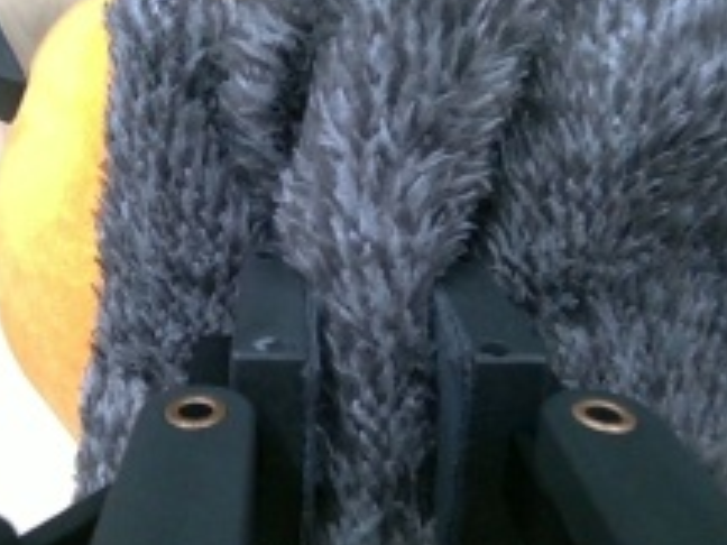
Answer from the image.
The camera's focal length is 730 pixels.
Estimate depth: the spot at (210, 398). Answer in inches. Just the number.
2.8
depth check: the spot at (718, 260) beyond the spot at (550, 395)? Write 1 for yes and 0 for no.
1
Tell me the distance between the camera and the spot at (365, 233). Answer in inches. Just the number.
3.3
